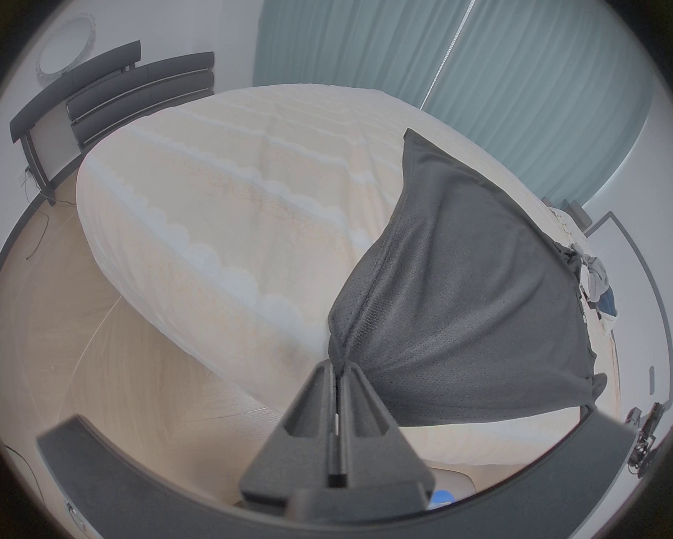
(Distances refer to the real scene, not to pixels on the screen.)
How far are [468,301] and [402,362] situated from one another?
0.08 meters

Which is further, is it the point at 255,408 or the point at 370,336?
the point at 255,408

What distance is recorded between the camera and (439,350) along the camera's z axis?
10.6 cm

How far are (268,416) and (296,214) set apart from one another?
1.614 feet

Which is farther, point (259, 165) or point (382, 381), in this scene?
point (259, 165)

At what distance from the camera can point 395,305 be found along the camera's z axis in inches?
4.40

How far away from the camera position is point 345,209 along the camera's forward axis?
0.14 m

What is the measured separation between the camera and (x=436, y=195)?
0.606ft

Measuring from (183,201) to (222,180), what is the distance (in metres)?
0.04

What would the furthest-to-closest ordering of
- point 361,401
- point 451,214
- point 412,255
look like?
point 451,214, point 412,255, point 361,401

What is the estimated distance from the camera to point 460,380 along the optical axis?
102 mm

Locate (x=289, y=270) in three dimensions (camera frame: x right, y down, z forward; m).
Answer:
(-0.027, 0.000, 0.106)

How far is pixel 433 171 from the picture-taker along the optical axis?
0.21 m

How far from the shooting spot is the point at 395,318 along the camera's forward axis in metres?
0.11

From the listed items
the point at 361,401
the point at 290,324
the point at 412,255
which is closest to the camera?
the point at 361,401

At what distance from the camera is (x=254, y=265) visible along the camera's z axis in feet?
0.33

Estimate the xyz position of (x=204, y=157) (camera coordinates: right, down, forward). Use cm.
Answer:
(-12.5, -10.6, 13.7)

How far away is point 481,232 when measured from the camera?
0.18m

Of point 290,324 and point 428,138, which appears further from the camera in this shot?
point 428,138

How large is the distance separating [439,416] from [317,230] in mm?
155

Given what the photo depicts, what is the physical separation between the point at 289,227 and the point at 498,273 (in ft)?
0.64

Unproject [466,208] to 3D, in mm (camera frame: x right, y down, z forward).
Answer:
(163, -76, 198)

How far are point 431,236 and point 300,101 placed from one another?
39.1 centimetres
